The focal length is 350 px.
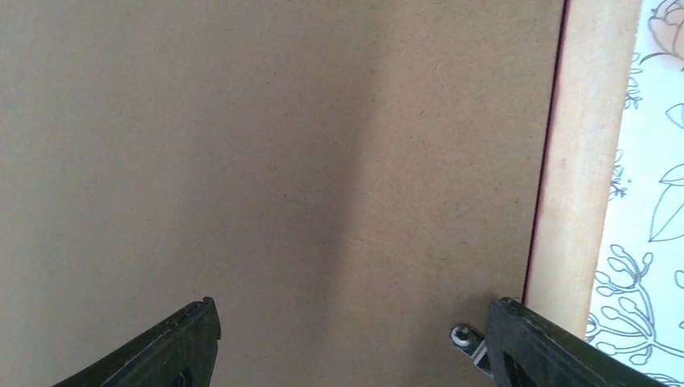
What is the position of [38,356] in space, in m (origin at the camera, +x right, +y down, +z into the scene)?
(-0.150, 0.081, 0.170)

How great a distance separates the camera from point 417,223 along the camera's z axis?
0.107 m

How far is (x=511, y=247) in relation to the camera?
96 millimetres

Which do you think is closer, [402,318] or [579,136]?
[579,136]

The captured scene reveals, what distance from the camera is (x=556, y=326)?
71 millimetres

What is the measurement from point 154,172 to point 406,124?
10.3 cm

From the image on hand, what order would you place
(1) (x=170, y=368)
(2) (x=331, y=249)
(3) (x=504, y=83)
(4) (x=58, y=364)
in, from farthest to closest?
1. (4) (x=58, y=364)
2. (2) (x=331, y=249)
3. (3) (x=504, y=83)
4. (1) (x=170, y=368)

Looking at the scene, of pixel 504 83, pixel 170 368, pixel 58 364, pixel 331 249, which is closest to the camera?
pixel 170 368

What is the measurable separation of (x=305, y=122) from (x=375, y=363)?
0.083m

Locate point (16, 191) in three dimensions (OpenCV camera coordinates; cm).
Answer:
(-15.8, -0.1, 16.7)

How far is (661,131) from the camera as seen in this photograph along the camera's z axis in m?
0.099

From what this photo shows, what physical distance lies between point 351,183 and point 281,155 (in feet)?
0.088

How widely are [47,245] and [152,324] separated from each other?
69 millimetres

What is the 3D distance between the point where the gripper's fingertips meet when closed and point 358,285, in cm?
2.0

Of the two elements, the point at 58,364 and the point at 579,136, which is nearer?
the point at 579,136

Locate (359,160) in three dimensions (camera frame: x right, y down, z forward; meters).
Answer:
(0.005, -0.010, 0.112)

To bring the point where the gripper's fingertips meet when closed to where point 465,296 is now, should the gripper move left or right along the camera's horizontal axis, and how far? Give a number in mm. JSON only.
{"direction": "right", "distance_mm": 34}

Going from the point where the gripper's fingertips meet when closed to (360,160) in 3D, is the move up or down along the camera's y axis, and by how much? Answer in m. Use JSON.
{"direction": "up", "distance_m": 0.045}

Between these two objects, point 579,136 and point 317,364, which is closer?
point 579,136

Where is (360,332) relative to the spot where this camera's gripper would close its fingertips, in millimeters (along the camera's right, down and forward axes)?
(4, 12, 20)

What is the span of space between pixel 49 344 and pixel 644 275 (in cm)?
24.6

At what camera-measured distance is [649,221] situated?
0.101 meters

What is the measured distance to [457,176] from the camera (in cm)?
10.2

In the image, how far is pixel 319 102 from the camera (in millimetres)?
115

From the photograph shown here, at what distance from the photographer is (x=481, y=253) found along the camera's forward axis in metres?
0.100

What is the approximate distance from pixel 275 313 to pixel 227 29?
0.104 m

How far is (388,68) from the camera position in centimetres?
10.7
